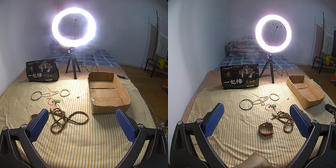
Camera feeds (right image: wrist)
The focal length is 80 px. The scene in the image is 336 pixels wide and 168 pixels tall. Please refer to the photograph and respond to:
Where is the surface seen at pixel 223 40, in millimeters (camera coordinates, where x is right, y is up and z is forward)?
(-440, 652, 1031)

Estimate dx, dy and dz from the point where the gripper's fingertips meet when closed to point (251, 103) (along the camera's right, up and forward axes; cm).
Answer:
(-0.8, -7.0, 27.5)

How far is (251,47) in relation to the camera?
1189 millimetres

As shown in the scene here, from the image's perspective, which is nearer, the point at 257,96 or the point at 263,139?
the point at 263,139

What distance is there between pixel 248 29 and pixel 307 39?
1558 mm

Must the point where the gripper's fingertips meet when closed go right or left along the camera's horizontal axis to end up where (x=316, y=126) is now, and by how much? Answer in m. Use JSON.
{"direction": "right", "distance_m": 0.056}

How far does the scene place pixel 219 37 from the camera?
0.84 m

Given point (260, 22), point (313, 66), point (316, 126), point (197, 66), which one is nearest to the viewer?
point (316, 126)

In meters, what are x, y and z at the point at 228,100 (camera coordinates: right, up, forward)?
(-0.129, -0.091, 0.415)

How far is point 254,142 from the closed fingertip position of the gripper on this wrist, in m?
0.21

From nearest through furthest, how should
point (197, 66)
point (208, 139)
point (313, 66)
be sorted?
point (208, 139)
point (197, 66)
point (313, 66)

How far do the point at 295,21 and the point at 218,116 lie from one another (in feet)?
7.18

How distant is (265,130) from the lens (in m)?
0.28

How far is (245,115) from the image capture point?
1.118 feet

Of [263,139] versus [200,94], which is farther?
[200,94]

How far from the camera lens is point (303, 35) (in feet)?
4.69

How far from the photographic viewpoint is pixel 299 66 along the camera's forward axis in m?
1.74

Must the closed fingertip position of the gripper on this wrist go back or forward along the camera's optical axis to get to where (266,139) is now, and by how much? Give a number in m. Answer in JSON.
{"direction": "forward", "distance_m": 0.112}

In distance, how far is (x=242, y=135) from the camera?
0.864 feet

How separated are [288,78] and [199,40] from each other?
2.384 feet

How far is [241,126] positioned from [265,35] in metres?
1.71

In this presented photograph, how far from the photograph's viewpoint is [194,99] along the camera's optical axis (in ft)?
1.27

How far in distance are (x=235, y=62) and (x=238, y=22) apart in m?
0.97

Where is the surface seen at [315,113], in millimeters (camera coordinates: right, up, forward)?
(336, -164, 307)

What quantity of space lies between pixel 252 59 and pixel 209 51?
0.60 meters

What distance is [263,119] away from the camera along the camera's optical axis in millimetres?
325
